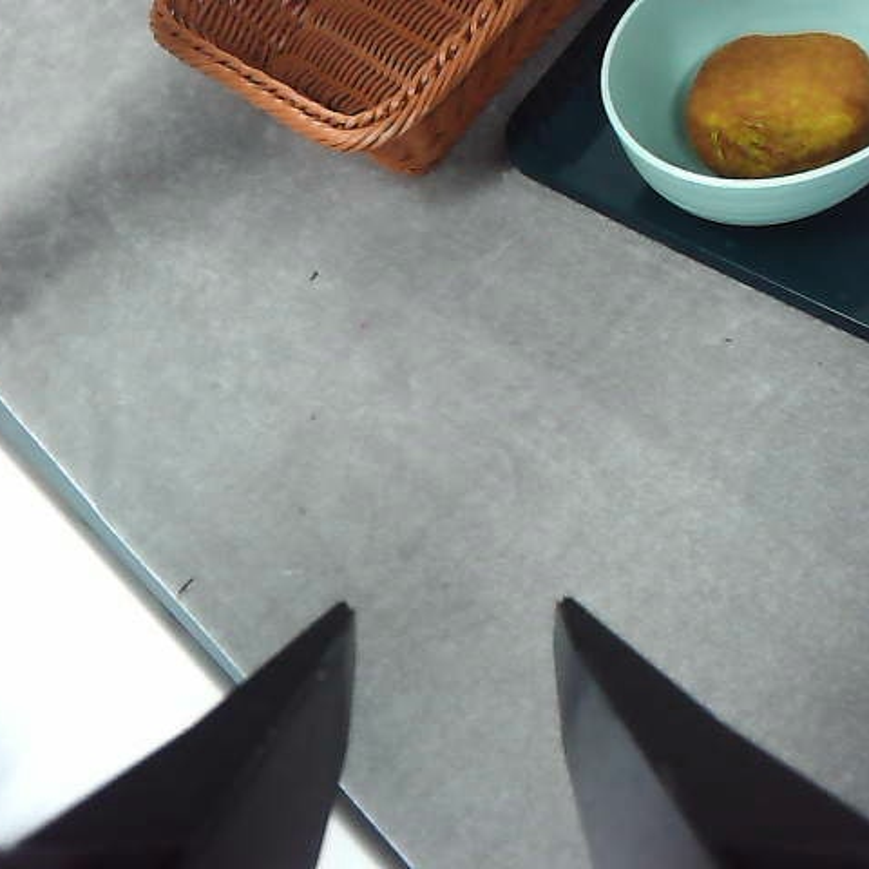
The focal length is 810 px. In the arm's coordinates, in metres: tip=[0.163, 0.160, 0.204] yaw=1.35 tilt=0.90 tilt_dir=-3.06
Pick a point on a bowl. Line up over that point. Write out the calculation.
Bowl: at (659, 44)
Spot straight below the gripper: (634, 753)
Error right in the image ≈ 0.042 m
Error up in the image ≈ 0.269 m
Image right, in the arm's axes = (cos(yaw), sin(yaw)) = (cos(1.35), sin(1.35)) = (0.219, 0.976)
Image up, in the arm's axes = (-sin(yaw), cos(yaw)) = (-0.976, 0.219)
Move = error right × image right + error up × image up = 0.042 × (0.219, 0.976) + 0.269 × (-0.976, 0.219) = (-0.253, 0.100) m
Target = tip + move = (0.163, 0.160) + (-0.253, 0.100) = (-0.090, 0.260) m
Length of the move = √((-0.253)² + 0.100²) = 0.272 m
Lined up before the move (within 0.02 m)? 0.272 ≥ 0.02, so no
